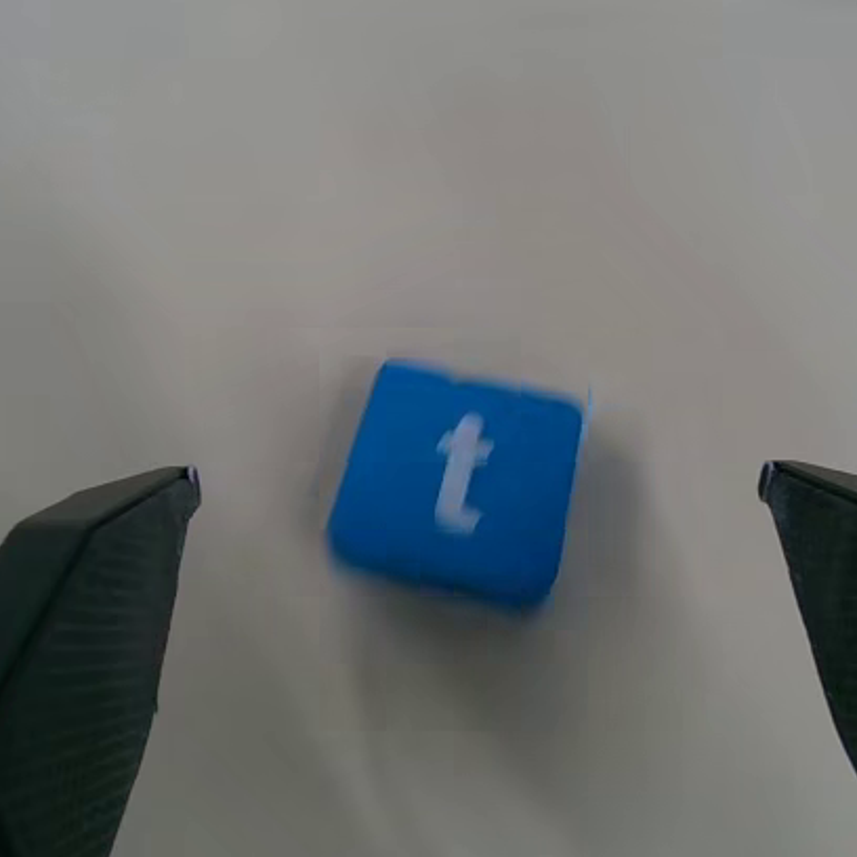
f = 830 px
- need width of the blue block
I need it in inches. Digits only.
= 1.2
